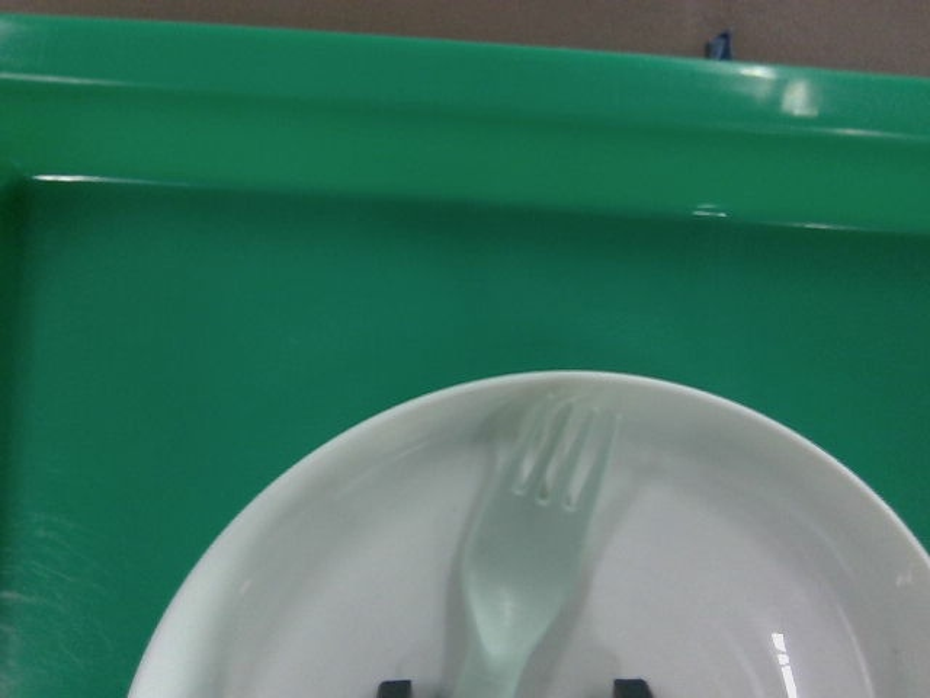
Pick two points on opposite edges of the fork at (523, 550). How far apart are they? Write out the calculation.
Real size: about 2.6 cm
Opposite edges: (470, 536), (581, 567)
Size in the image = sqrt((581 - 470)^2 + (567 - 536)^2) = 115 px
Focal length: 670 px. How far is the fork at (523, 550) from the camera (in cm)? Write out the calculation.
Depth = focal length * real size / size in the image = 670 * 2.6 / 115 = 15.1 cm
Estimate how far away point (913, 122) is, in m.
0.136
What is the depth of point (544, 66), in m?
0.133
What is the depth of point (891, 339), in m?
0.166
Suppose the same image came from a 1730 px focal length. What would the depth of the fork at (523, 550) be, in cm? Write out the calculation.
Depth = focal length * real size / size in the image = 1730 * 2.6 / 115 = 39.1 cm
